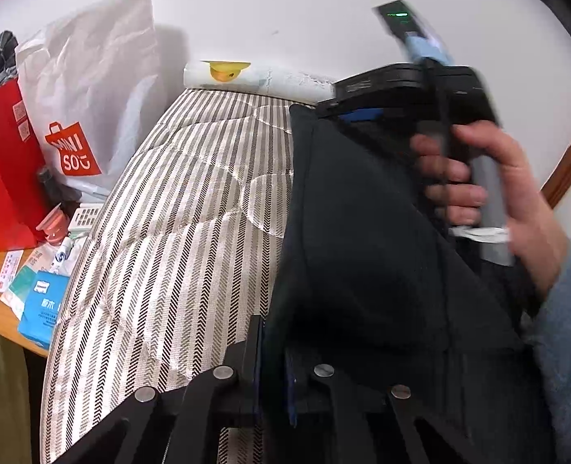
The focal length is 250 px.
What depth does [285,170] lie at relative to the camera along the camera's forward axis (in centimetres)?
20.8

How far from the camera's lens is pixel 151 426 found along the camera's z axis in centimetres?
4.6

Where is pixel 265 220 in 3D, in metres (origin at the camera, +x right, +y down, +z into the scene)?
(-0.013, -0.008, 0.168)

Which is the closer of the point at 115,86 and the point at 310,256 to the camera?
the point at 310,256

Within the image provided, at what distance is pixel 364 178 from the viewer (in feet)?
0.570

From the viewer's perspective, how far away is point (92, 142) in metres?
0.238

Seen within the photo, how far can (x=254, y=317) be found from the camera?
105 mm

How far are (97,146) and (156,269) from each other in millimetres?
250

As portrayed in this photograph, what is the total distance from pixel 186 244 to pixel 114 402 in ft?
0.322

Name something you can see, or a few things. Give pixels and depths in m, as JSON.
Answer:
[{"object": "striped mattress", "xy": [191, 220], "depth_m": 0.153}, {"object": "white shopping bag", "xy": [88, 97], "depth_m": 0.199}, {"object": "dark navy garment", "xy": [354, 240], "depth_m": 0.138}]

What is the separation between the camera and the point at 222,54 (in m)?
0.294

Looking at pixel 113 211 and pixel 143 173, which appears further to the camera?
pixel 143 173

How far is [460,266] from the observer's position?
0.147m

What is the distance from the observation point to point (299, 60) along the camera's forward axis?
310mm

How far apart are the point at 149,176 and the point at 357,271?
16.2cm

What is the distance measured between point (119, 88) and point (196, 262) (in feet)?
0.891

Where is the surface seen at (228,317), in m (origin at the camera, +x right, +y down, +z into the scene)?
(-0.029, 0.043, 0.120)

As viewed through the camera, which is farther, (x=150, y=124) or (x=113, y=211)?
(x=150, y=124)
